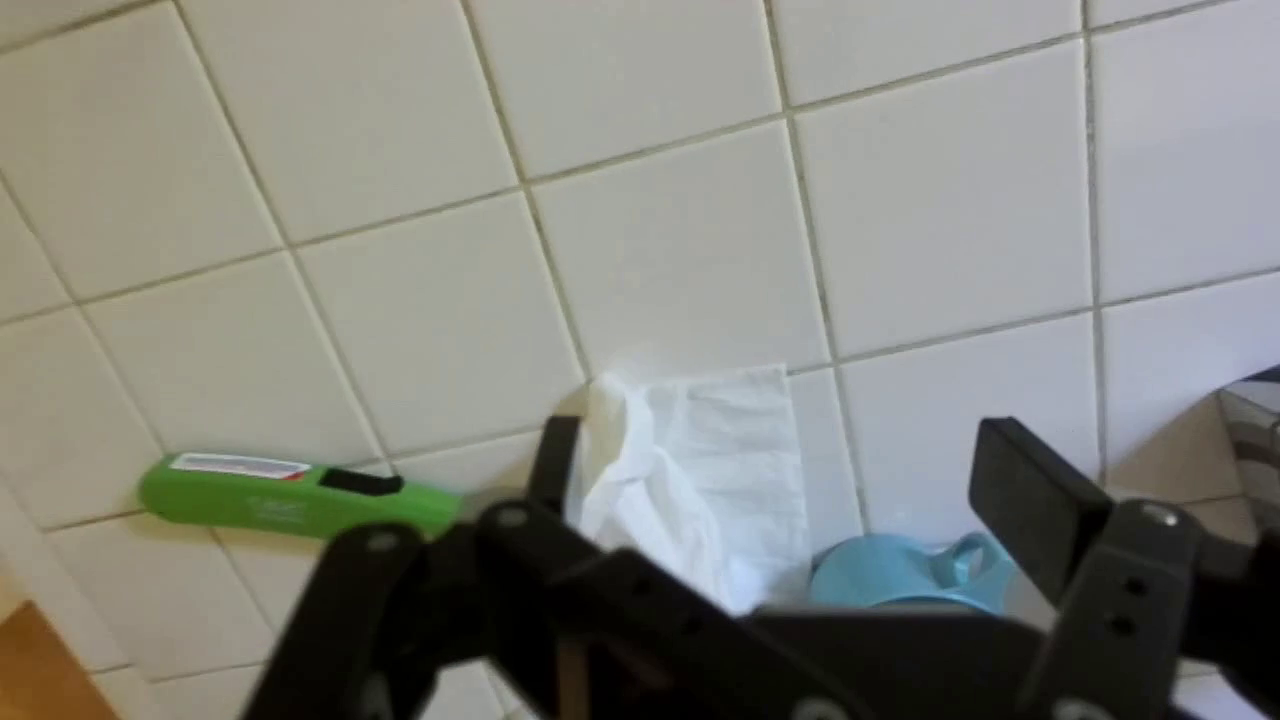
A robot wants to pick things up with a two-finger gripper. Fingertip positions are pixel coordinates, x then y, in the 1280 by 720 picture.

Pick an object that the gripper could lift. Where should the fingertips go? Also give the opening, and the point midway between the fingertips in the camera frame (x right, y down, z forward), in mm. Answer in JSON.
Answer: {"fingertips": [[333, 428], [334, 554]], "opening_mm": 77, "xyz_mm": [-157, 66, 372]}

